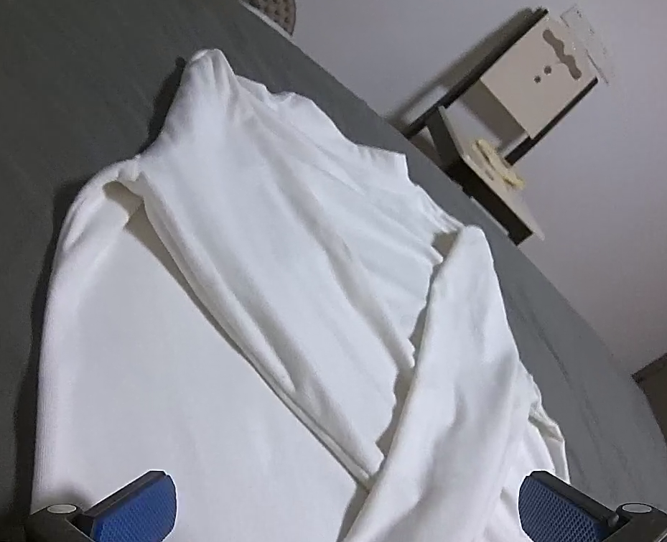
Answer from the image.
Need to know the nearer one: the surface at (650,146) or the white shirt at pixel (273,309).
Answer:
the white shirt at pixel (273,309)
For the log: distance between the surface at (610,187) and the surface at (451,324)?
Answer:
~2.02 metres
